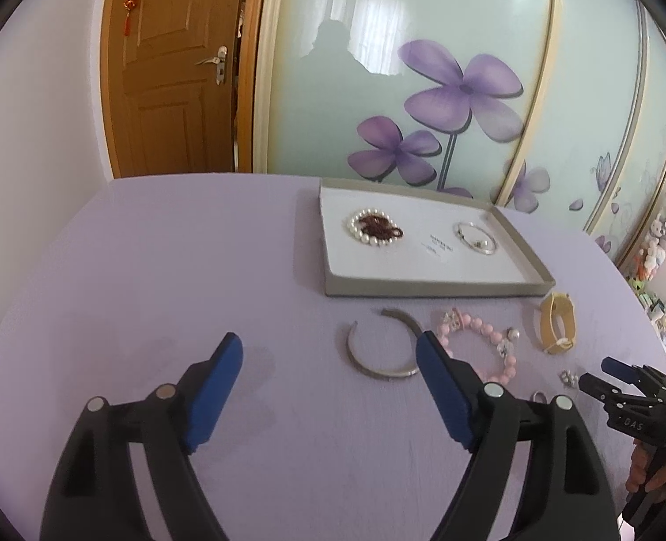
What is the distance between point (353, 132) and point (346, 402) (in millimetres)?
686

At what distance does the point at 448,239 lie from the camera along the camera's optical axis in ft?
1.103

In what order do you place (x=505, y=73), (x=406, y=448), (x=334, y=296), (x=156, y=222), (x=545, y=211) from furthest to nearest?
(x=545, y=211) → (x=505, y=73) → (x=156, y=222) → (x=334, y=296) → (x=406, y=448)

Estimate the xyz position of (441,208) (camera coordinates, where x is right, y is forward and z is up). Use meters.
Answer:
(0.169, 0.391, 0.096)

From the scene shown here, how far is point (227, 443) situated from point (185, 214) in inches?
10.80

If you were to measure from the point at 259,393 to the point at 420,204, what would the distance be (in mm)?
335

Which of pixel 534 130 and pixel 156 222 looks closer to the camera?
pixel 156 222

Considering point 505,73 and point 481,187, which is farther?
point 481,187

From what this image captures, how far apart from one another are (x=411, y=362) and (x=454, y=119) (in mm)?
736

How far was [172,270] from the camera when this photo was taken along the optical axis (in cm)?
23.5

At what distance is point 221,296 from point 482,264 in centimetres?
30.4

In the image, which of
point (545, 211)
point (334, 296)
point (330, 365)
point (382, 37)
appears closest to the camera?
point (330, 365)

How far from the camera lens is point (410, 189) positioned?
0.377 meters

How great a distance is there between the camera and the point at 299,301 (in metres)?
0.232

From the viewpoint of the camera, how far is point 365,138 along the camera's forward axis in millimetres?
686

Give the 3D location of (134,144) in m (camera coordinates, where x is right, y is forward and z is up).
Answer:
(-1.082, 1.064, 0.687)

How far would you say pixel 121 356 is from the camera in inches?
6.35

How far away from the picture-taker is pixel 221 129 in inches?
41.62

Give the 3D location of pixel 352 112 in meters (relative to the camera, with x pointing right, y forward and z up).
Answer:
(0.052, 0.631, 0.417)

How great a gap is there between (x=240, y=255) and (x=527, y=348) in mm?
314

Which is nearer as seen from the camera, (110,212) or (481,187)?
(110,212)

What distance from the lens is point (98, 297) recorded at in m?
0.193

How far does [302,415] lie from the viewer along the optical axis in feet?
0.529
